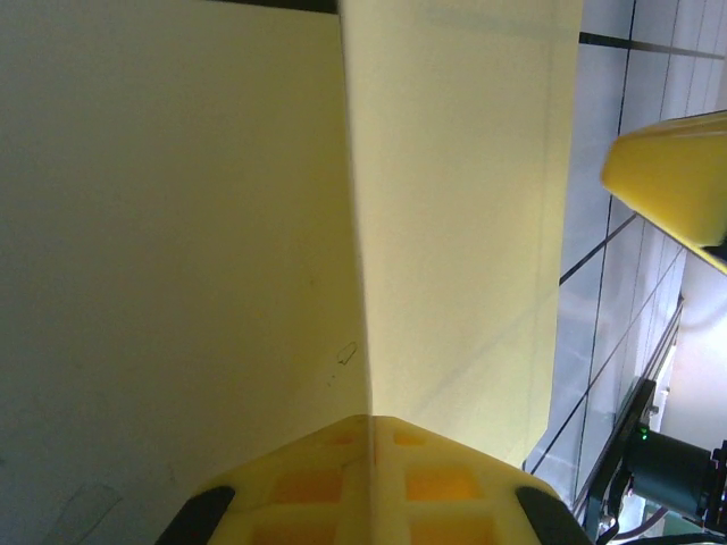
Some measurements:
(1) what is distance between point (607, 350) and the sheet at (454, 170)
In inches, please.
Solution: 9.9
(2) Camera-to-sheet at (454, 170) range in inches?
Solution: 4.8
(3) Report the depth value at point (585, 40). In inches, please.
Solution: 6.8
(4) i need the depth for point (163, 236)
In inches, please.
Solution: 2.6
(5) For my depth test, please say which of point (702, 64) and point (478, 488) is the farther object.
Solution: point (702, 64)
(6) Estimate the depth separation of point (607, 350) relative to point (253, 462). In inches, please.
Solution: 9.4
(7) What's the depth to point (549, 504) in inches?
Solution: 2.4
